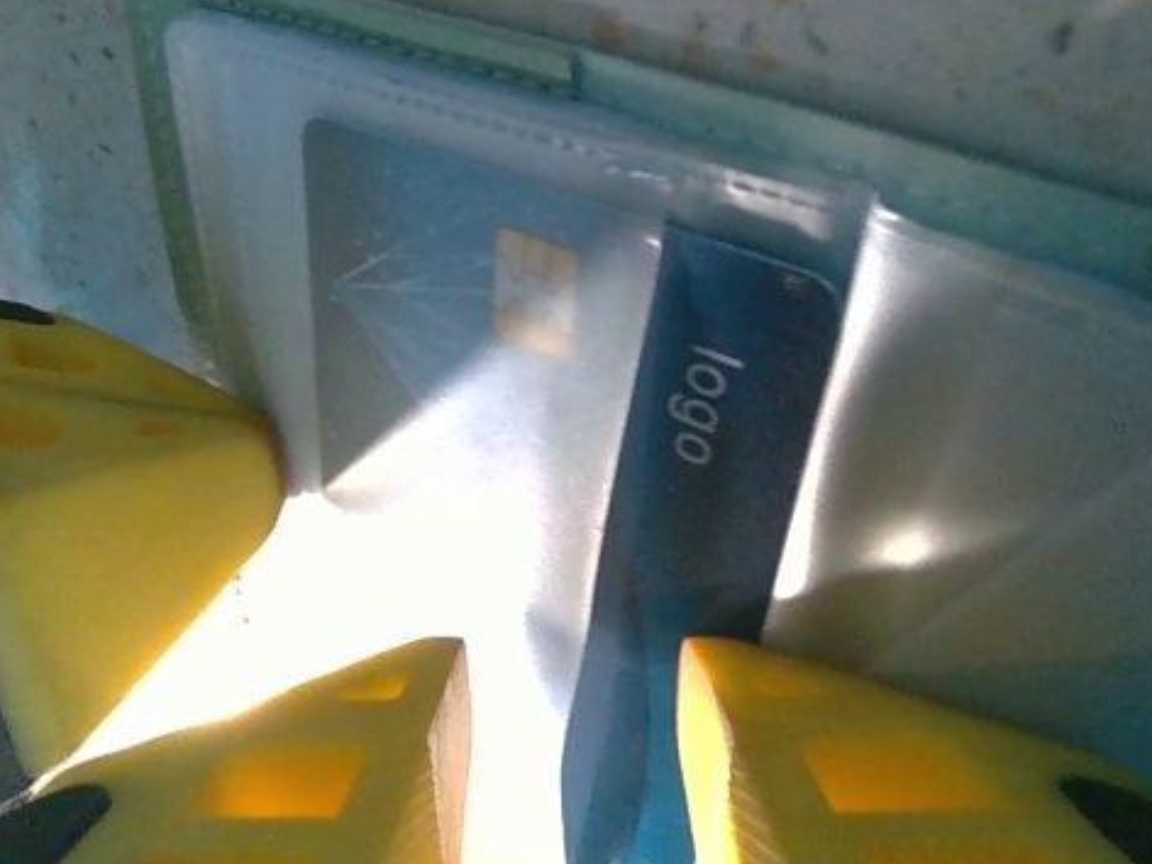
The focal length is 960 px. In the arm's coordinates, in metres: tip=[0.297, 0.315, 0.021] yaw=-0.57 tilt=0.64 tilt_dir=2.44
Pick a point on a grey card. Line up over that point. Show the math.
Grey card: at (440, 296)
Going straight down, the gripper lands at: (617, 647)
Error right in the image ≈ -0.020 m
Error up in the image ≈ 0.035 m
Image right, in the arm's axes = (cos(yaw), sin(yaw)) = (cos(-0.57), sin(-0.57)) = (0.842, -0.540)
Image up, in the arm's axes = (-sin(yaw), cos(yaw)) = (0.540, 0.842)
Move = error right × image right + error up × image up = -0.020 × (0.842, -0.540) + 0.035 × (0.540, 0.842) = (0.002, 0.040) m
Goal = tip + move = (0.297, 0.315) + (0.002, 0.040) = (0.299, 0.355) m
Distance to move = √(0.002² + 0.040²) = 0.040 m
Already lined up (within 0.02 m)? 0.040 ≥ 0.02, so no
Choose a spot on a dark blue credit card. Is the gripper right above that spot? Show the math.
Dark blue credit card: at (721, 442)
Going straight down, the gripper lands at: (617, 647)
Error right in the image ≈ 0.012 m
Error up in the image ≈ 0.028 m
Image right, in the arm's axes = (cos(yaw), sin(yaw)) = (cos(-0.57), sin(-0.57)) = (0.842, -0.540)
Image up, in the arm's axes = (-sin(yaw), cos(yaw)) = (0.540, 0.842)
Move = error right × image right + error up × image up = 0.012 × (0.842, -0.540) + 0.028 × (0.540, 0.842) = (0.025, 0.017) m
Goal = tip + move = (0.297, 0.315) + (0.025, 0.017) = (0.322, 0.332) m
Distance to move = √(0.025² + 0.017²) = 0.030 m
Lined up (within 0.02 m)? 0.030 ≥ 0.02, so no
